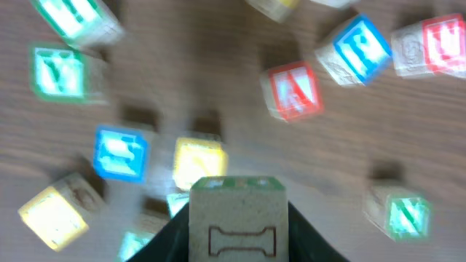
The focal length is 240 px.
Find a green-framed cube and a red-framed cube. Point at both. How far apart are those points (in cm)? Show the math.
Green-framed cube: at (68, 81), depth ≈ 14.5 cm
Red-framed cube: at (288, 81), depth ≈ 15.5 cm
Difference in the image plane ≈ 13.8 cm
Depth difference = 15.5 − 14.5 = 1.0 cm
Total distance = √(difference in the image plane² + depth difference²) = √(13.8² + 1.0²) = 13.8 cm
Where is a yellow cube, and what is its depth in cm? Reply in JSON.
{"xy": [201, 156], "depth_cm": 15.8}
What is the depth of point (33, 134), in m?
0.177
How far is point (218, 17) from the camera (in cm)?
17.5
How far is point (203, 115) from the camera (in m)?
0.185
